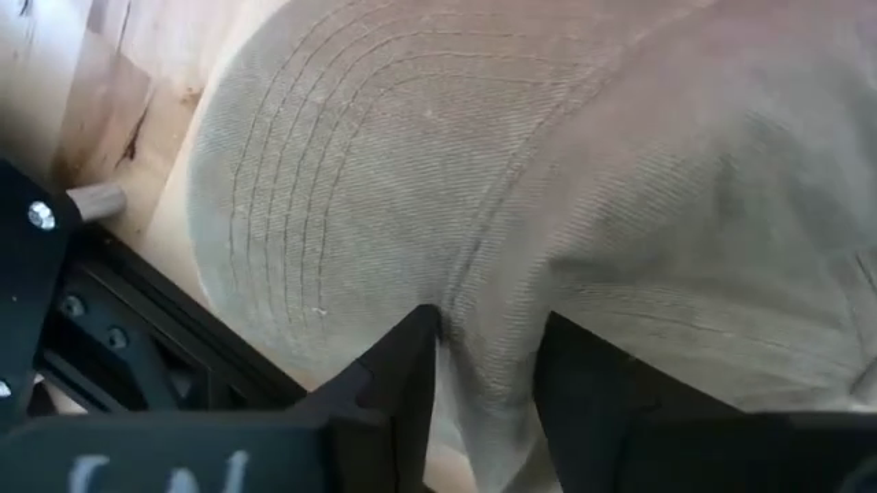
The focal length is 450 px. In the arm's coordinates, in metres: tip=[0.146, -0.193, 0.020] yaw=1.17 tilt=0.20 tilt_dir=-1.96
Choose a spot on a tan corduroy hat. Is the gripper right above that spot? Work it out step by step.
Tan corduroy hat: at (550, 163)
Going straight down, the gripper lands at: (483, 328)
Error right in the image: about 0.012 m
Error up in the image: about 0.040 m
Image right, in the arm's axes = (cos(yaw), sin(yaw)) = (cos(1.17), sin(1.17)) = (0.390, 0.921)
Image up, in the arm's axes = (-sin(yaw), cos(yaw)) = (-0.921, 0.390)
Move = error right * image right + error up * image up = 0.012 * (0.390, 0.921) + 0.040 * (-0.921, 0.390) = (-0.032, 0.027) m
Goal = tip + move = (0.146, -0.193) + (-0.032, 0.027) = (0.114, -0.166) m
Length of the move = sqrt((-0.032)^2 + 0.027^2) = 0.042 m
Lined up (within 0.02 m)? 0.042 >= 0.02, so no
